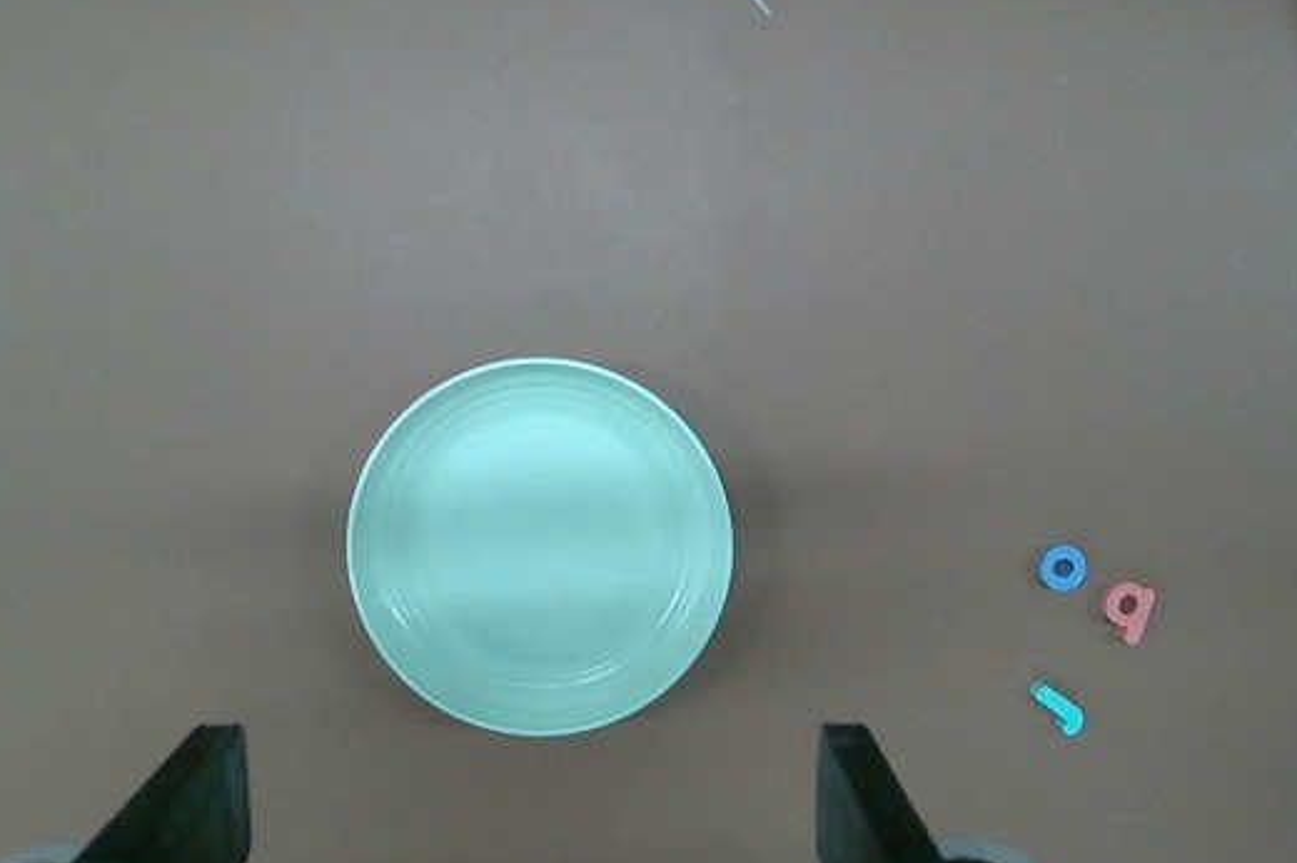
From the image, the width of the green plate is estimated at 19.7 centimetres.
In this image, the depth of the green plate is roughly 51.6 centimetres.
